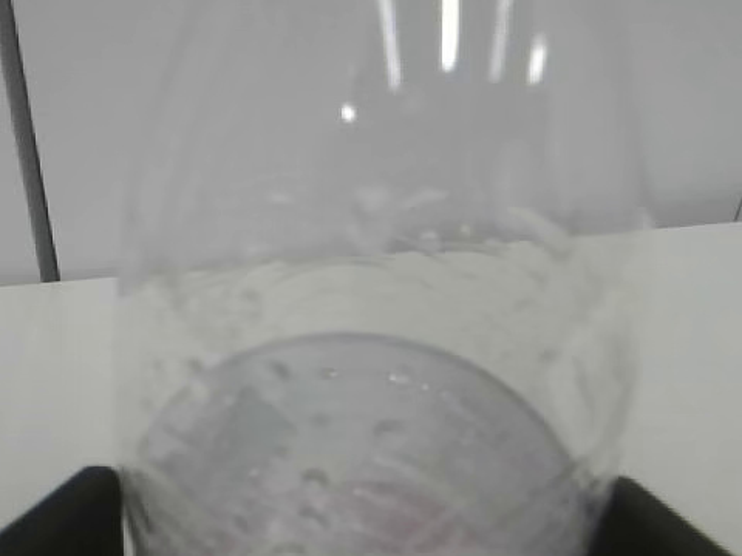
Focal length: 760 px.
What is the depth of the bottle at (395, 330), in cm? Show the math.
Physical size ≈ 23.7 cm
Opposite edges: (121, 330), (633, 330)
Size in pixels = 633 − 121 = 512 px
Distance = focal length × physical size ÷ size in pixels = 760 × 23.7 ÷ 512 = 35.2 cm
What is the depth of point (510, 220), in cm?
41.3
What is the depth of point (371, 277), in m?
0.372
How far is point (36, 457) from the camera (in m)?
0.266
